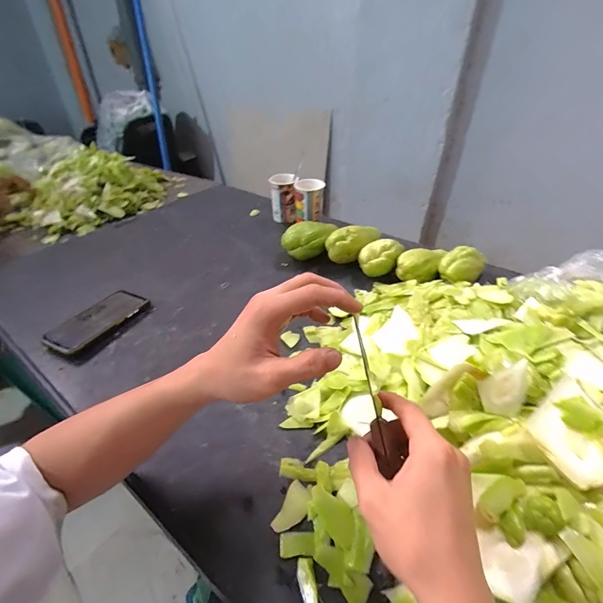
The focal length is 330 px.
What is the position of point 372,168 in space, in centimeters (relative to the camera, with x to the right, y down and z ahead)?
(30.2, -56.2, 141.2)

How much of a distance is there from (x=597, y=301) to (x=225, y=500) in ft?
1.777

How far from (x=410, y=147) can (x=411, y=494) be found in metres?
1.307

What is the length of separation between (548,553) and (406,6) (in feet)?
4.496

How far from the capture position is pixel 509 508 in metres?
0.306

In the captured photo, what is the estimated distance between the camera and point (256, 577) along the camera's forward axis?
0.313 m

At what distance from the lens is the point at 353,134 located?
4.536ft

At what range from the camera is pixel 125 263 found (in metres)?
0.807

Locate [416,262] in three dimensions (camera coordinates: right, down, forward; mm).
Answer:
(221, -74, 640)

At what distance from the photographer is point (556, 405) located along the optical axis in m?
0.339

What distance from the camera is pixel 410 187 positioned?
132.0cm

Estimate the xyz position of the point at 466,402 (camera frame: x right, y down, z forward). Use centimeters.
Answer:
(18.9, 11.6, 38.3)

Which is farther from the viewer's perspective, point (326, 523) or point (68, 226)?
point (68, 226)

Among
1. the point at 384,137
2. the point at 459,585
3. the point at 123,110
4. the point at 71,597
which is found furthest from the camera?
the point at 123,110

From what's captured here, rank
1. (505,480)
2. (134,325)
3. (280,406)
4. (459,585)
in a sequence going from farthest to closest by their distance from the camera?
(134,325), (280,406), (505,480), (459,585)

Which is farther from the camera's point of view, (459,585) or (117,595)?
(117,595)

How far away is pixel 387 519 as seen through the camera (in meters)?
0.216

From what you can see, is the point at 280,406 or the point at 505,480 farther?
the point at 280,406

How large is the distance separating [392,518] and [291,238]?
58.8 cm

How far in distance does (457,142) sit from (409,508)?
53.70 inches

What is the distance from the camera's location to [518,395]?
356 millimetres

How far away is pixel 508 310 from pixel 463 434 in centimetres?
21.5

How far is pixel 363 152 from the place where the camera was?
139.8 cm
